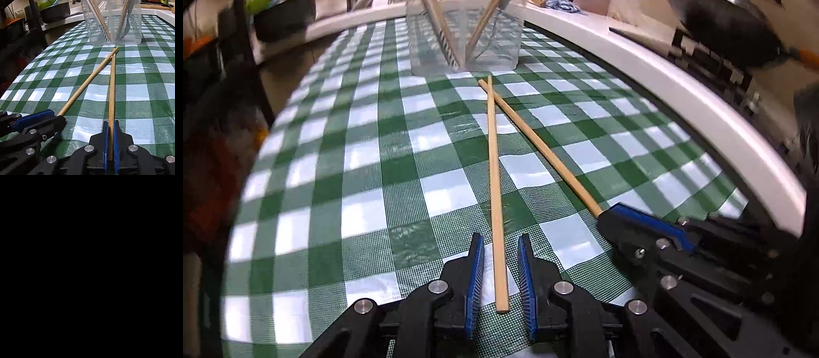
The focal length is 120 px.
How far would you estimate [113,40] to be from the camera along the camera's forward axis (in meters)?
0.297

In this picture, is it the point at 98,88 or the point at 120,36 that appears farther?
the point at 120,36

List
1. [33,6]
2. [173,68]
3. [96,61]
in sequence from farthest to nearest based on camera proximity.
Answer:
[33,6] → [96,61] → [173,68]

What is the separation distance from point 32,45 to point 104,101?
956 millimetres

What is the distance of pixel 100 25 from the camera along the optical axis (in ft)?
0.926

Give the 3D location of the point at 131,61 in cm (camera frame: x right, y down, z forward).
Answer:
(8.2, -5.0, 21.7)

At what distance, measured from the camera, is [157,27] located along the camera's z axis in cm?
37.6

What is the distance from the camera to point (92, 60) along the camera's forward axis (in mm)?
251

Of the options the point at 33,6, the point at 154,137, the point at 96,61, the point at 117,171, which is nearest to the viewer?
the point at 117,171

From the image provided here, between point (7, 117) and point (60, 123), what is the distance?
7.3 centimetres

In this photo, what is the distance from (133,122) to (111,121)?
2.5 centimetres

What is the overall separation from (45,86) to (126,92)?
0.491ft

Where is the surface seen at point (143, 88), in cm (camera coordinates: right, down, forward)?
(7.8, 0.1, 15.7)

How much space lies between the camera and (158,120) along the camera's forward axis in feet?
0.377

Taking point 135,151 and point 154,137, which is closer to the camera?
point 135,151

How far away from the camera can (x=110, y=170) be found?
0.090 meters

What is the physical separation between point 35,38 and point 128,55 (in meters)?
0.853

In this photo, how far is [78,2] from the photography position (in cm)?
99.2

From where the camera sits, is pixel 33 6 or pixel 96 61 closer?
pixel 96 61

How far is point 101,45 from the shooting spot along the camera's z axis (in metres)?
0.310

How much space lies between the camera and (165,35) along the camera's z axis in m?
0.300

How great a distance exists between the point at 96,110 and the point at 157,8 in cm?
79.3

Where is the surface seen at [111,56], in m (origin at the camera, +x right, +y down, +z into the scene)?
(0.048, -0.066, 0.243)
